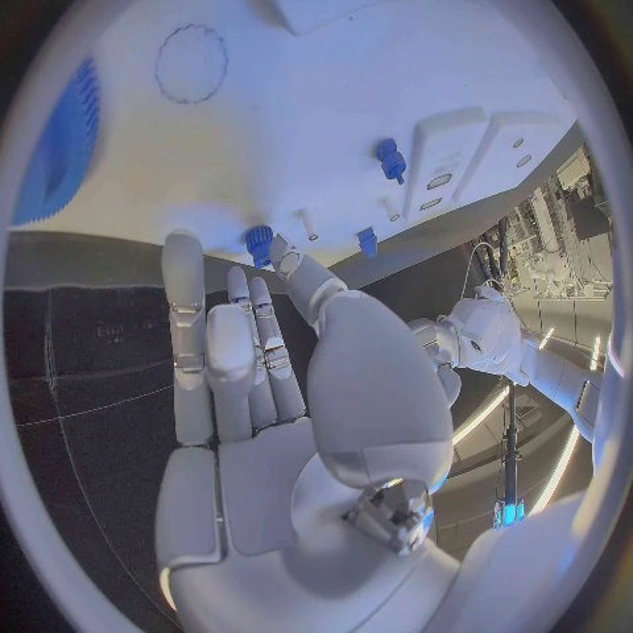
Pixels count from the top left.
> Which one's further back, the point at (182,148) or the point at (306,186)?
point at (306,186)
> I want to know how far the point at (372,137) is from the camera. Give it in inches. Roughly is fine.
3
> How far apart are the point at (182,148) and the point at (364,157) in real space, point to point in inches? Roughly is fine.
4
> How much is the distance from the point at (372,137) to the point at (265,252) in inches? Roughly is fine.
4
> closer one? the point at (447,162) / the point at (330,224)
point at (447,162)
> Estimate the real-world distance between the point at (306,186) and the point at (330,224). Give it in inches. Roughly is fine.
2
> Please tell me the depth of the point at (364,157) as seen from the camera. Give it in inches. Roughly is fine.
3
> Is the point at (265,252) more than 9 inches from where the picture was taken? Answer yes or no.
no
